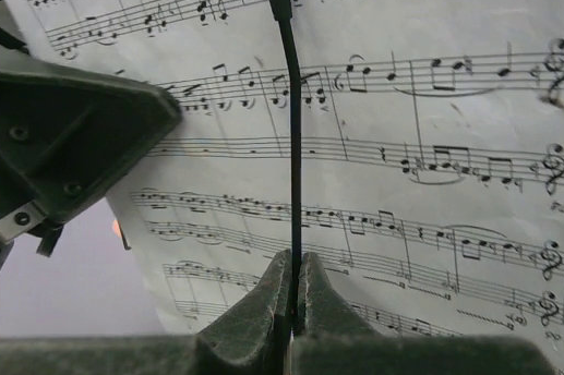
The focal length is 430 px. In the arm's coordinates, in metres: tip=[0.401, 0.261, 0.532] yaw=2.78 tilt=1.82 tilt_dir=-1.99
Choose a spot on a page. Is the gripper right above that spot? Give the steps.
Page: at (481, 76)
Going straight down, the gripper lands at: (301, 261)
Offset right in the picture ≈ 0.060 m
Offset up in the picture ≈ -0.012 m (measured parallel to the ground, though from here the point appears above the landing spot)
Picture right, in the arm's axes = (cos(yaw), sin(yaw)) = (cos(2.78), sin(2.78)) = (-0.935, 0.354)
Picture up, in the arm's axes = (-sin(yaw), cos(yaw)) = (-0.354, -0.935)
Move = offset right × picture right + offset up × picture up = 0.060 × (-0.935, 0.354) + (-0.012) × (-0.354, -0.935) = (-0.052, 0.032) m
New position = tip + move = (0.401, 0.261) + (-0.052, 0.032) = (0.349, 0.293) m
Distance to move = √((-0.052)² + 0.032²) = 0.061 m
Lined up (within 0.02 m)? 0.061 ≥ 0.02, so no
